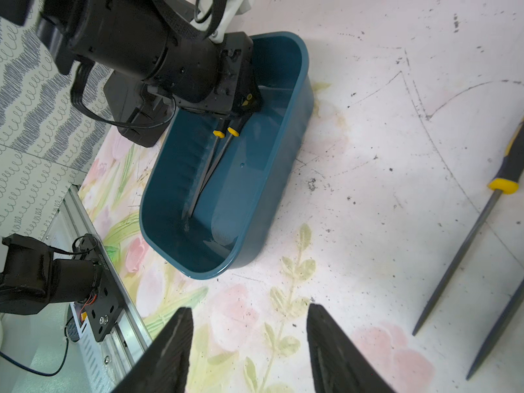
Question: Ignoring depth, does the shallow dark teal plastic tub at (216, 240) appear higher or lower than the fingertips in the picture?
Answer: higher

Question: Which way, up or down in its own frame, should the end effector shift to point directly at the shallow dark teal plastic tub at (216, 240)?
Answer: down

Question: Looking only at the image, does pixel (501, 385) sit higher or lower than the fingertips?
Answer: lower

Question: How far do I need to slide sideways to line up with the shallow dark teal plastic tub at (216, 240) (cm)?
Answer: left by 4.1

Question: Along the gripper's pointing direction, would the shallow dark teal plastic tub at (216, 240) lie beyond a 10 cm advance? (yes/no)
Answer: yes

